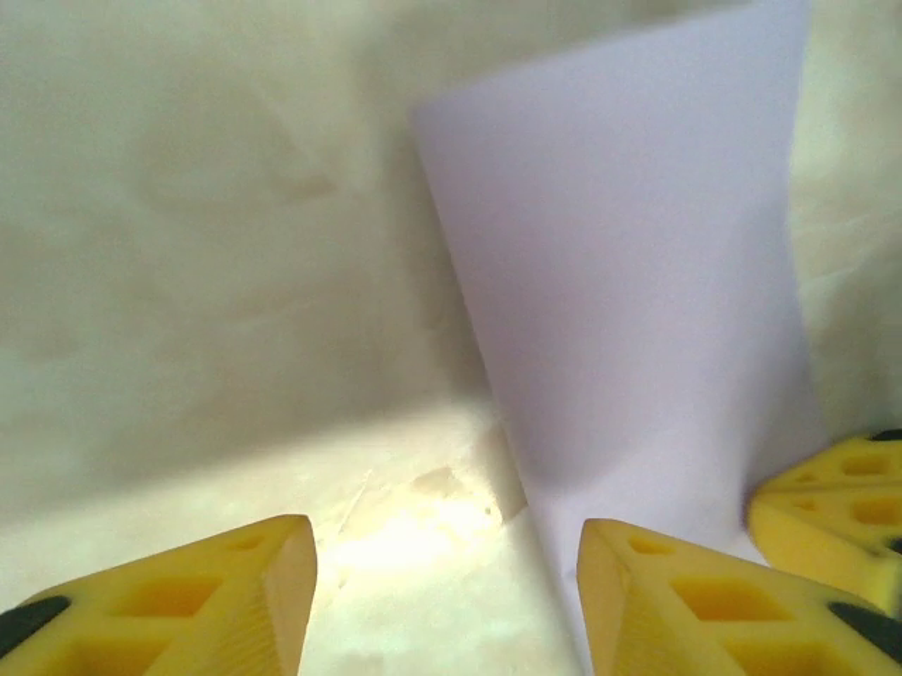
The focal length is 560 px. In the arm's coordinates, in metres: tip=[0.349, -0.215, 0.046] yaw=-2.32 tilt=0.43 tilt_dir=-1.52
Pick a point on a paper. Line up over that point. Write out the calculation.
Paper: pixel (609, 176)
Going straight down, the gripper lands at: (404, 477)
Gap right in the picture: about 0.046 m
Gap up in the picture: about 0.066 m
Picture right, in the arm's axes = (cos(yaw), sin(yaw)) = (cos(-2.32), sin(-2.32)) = (-0.681, -0.732)
Picture up, in the arm's axes = (-sin(yaw), cos(yaw)) = (0.732, -0.681)
Move = gap right * picture right + gap up * picture up = 0.046 * (-0.681, -0.732) + 0.066 * (0.732, -0.681) = (0.017, -0.079) m
Goal = tip + move = (0.349, -0.215) + (0.017, -0.079) = (0.366, -0.294) m
Length of the move = sqrt(0.017^2 + (-0.079)^2) = 0.081 m
Lined up before moving (within 0.02 m)? 0.081 >= 0.02, so no
